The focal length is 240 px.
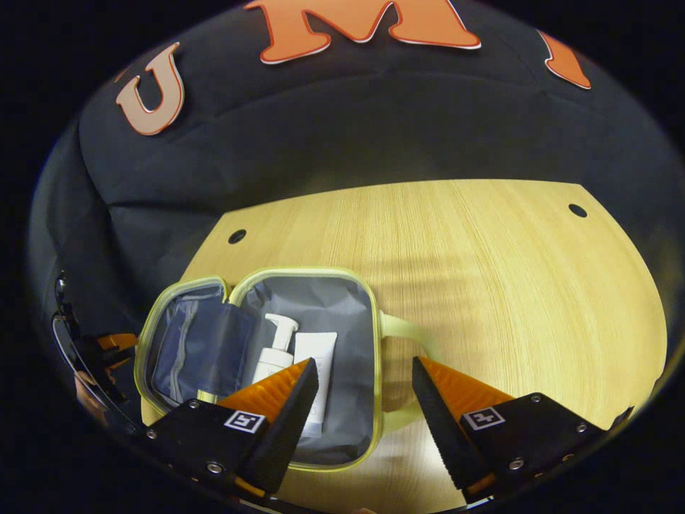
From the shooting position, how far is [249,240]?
0.521m

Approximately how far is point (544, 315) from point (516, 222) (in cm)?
23.2

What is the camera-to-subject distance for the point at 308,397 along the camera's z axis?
0.117 metres

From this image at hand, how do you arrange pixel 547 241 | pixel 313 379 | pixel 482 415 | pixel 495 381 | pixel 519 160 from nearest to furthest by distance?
pixel 482 415 → pixel 313 379 → pixel 495 381 → pixel 547 241 → pixel 519 160

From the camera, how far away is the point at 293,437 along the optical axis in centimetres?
7.9

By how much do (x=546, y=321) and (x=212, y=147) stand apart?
766mm

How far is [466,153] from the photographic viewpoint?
450 mm

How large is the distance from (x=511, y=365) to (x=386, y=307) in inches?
8.16

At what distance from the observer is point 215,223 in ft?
2.114

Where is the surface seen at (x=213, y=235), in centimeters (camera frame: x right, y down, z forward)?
(-35.3, -7.4, 57.7)

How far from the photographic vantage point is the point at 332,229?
471mm

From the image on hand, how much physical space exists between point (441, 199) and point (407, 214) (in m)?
0.097

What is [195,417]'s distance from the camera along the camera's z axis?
5.8cm

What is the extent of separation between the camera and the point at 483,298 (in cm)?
29.9

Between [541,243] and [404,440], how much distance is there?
17.53 inches

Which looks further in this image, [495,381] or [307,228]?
[307,228]

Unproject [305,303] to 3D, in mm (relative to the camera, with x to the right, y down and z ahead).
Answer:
(-52, 71, 318)

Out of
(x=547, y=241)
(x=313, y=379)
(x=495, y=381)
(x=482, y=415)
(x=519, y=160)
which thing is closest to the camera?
(x=482, y=415)

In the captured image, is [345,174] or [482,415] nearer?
[482,415]

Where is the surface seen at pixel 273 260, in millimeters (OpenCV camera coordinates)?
(-135, 5, 449)

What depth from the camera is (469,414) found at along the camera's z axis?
6.2 centimetres

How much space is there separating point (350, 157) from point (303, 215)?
0.624 feet

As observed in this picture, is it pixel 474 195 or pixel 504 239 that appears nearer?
pixel 504 239
